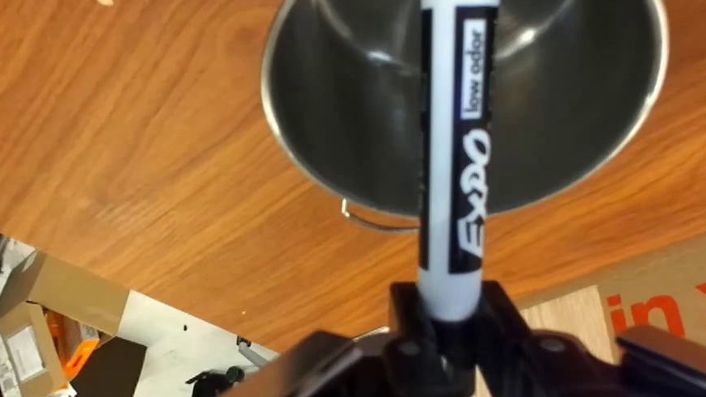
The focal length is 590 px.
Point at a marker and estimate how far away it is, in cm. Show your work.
Position in the image: (452, 276)
Opposite edges: (424, 140), (490, 142)
Size in the image = √((490 - 424)² + (142 - 140)²) = 66 px
Physical size ≈ 1.5 cm
Distance from the camera = focal length · physical size / size in the image = 590 · 1.5 / 66 = 13.4 cm
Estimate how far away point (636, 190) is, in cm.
27.0
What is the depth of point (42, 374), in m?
1.40
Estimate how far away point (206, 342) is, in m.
2.19
